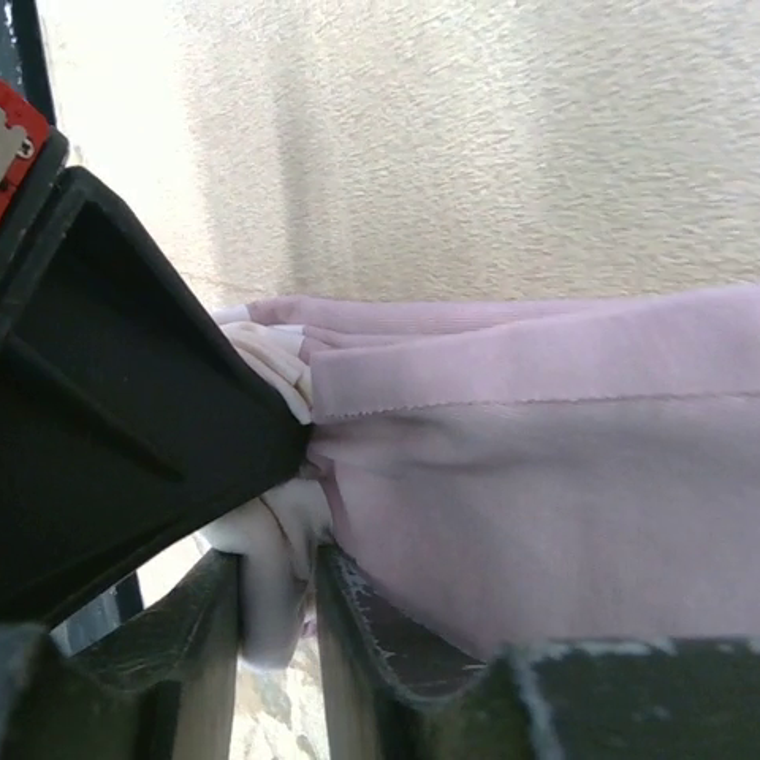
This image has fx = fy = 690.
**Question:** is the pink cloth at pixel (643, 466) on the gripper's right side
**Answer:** Yep

